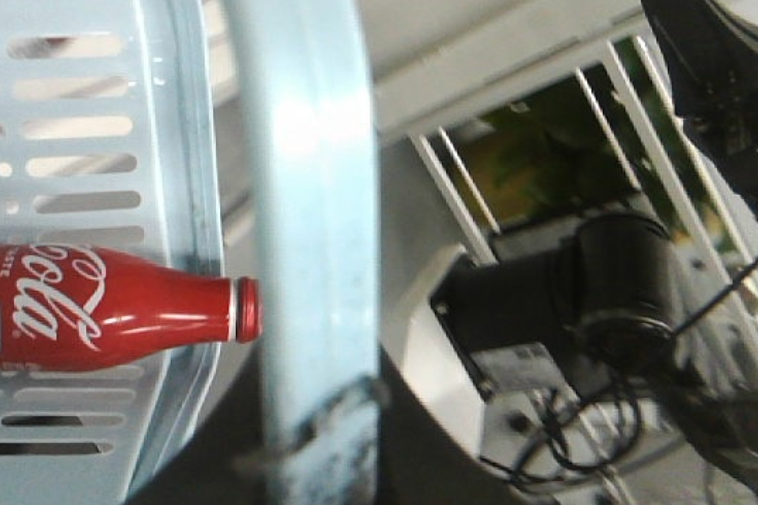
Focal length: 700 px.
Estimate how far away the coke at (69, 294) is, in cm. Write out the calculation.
Physical size ≈ 4.7 cm
Endpoints: (69, 247), (69, 371)
Size in the image = 371 - 247 = 124 px
Depth = focal length * physical size / size in the image = 700 * 4.7 / 124 = 26.5 cm
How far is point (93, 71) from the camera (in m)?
0.296
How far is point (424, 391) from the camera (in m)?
0.480
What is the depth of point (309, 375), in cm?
7.6
